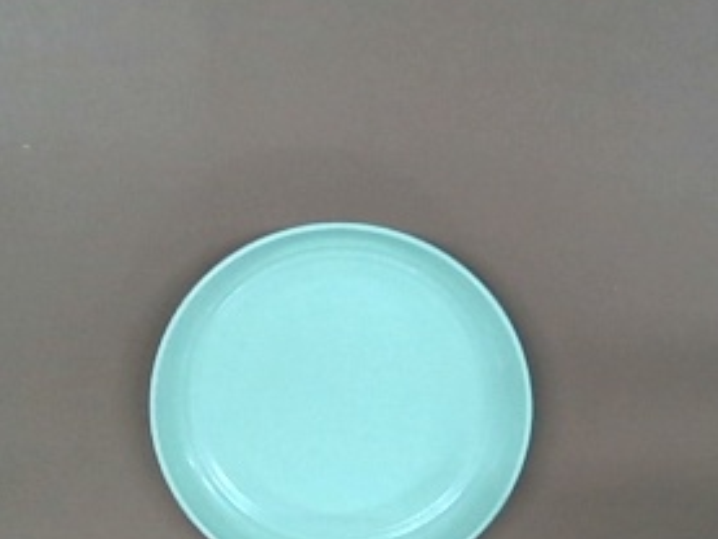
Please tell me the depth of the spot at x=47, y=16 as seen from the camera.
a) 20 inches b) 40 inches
a
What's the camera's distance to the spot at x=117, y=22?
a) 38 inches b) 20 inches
b
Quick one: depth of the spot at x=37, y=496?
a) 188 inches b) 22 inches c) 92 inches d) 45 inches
b
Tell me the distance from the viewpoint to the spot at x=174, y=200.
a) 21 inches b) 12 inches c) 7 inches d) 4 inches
a
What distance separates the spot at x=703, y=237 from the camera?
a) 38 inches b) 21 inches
b
